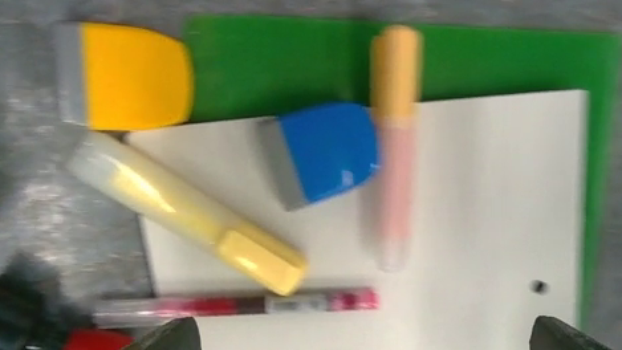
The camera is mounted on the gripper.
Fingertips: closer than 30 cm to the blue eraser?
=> yes
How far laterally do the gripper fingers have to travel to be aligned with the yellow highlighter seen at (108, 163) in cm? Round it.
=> That's 11 cm left.
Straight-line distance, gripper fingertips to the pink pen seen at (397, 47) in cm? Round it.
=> It's 16 cm.
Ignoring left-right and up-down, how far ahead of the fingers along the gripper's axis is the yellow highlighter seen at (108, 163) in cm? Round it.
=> It's 11 cm.
